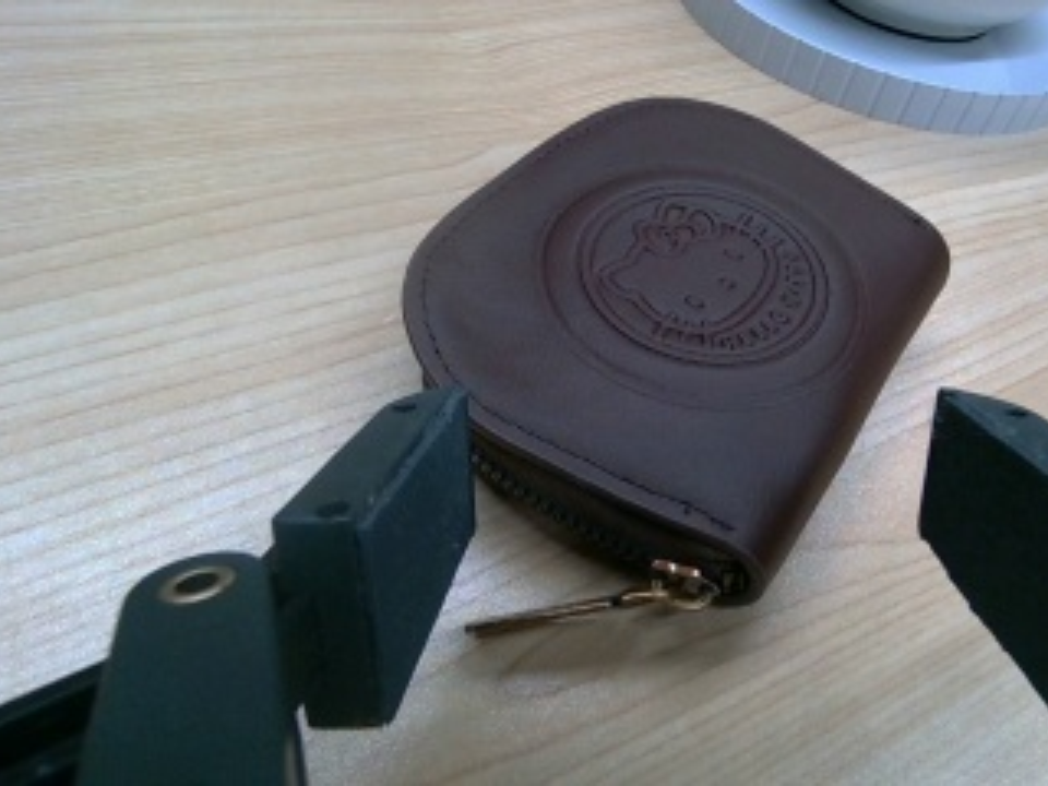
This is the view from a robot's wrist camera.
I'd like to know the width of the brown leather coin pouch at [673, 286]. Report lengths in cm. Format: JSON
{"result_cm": 8.7}
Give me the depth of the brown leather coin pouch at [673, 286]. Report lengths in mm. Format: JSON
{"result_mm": 136}
